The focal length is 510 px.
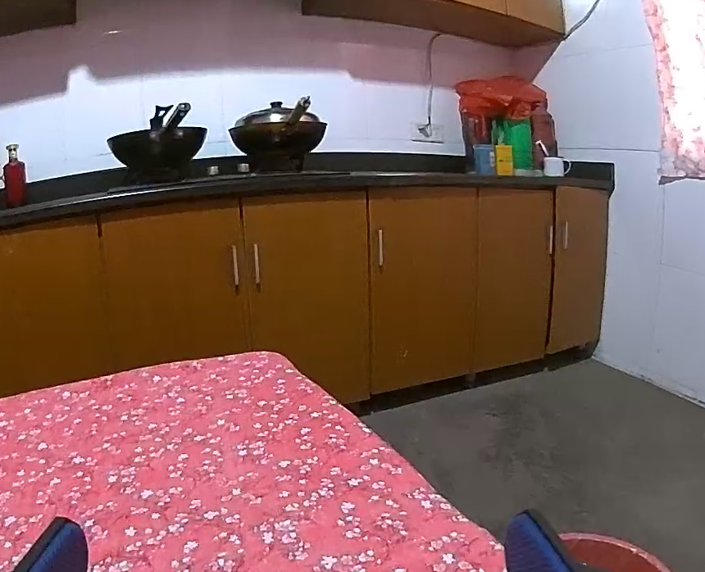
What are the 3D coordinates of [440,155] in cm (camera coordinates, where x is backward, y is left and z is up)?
(-219.8, -39.8, 59.2)

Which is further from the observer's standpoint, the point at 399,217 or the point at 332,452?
the point at 399,217

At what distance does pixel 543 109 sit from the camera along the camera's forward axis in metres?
2.127

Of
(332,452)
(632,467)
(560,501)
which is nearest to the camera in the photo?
(332,452)

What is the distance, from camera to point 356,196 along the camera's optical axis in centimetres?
144.7

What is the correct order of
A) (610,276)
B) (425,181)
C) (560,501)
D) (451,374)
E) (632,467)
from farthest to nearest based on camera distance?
(610,276) → (451,374) → (425,181) → (632,467) → (560,501)

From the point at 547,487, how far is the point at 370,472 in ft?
3.152

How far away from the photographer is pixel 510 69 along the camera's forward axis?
7.572 ft

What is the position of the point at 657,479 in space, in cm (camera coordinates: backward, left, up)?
(-114.9, -87.0, -49.0)

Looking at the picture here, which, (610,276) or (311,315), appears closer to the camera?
(311,315)

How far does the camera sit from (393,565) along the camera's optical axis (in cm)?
30.3

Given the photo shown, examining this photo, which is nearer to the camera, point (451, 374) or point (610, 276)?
point (451, 374)

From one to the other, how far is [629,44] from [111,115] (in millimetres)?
2015

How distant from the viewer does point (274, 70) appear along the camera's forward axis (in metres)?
1.832

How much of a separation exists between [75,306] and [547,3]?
2205 millimetres

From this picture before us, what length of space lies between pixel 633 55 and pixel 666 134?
37.0cm

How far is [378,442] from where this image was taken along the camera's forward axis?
1.568 ft

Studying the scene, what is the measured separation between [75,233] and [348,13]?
1.404 metres

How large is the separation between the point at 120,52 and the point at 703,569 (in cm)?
230.9

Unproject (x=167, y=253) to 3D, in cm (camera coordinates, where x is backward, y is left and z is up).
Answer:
(-124.0, 47.0, 9.3)

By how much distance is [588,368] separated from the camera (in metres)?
1.982

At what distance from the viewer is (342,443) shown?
0.476 meters

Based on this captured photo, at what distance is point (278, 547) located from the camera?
0.320 m
